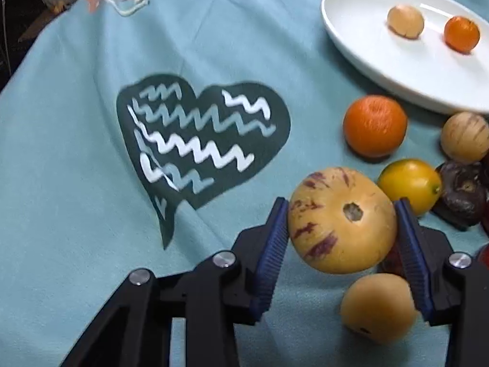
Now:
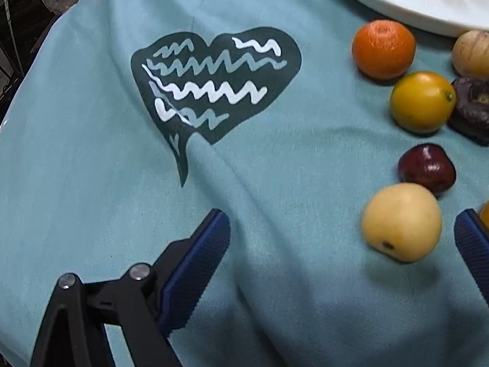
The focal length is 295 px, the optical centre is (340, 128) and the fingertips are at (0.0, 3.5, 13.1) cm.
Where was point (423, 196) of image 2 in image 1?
[400, 287]
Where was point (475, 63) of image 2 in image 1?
[463, 148]
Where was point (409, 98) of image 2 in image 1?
[396, 187]
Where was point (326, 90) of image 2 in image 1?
[313, 165]
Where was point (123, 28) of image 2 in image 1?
[111, 54]
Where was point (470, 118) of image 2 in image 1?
[453, 206]
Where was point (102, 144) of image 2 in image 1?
[82, 180]
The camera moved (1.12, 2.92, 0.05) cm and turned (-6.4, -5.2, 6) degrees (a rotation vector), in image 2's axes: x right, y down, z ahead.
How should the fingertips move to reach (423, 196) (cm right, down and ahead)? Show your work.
In image 1: (400, 287)
Lens distortion: too large to triangulate
Depth ≈ 13.1 cm
Right of the camera ≈ 3.9 cm
Down from the camera ≈ 3.1 cm
From the fingertips = (right, down, depth) - fingertips = (3.9, 3.1, 13.1) - (0.0, 3.5, 13.1) = (3.9, -0.4, 0.0) cm
Between the fingers? maybe
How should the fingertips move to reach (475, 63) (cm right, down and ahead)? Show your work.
In image 1: (463, 148)
Lens distortion: too large to triangulate
Depth ≈ 20.0 cm
Right of the camera ≈ 10.0 cm
Down from the camera ≈ -4.8 cm
From the fingertips = (right, down, depth) - fingertips = (10.0, -4.8, 20.0) - (0.0, 3.5, 13.1) = (10.0, -8.3, 6.9) cm
Between the fingers? no
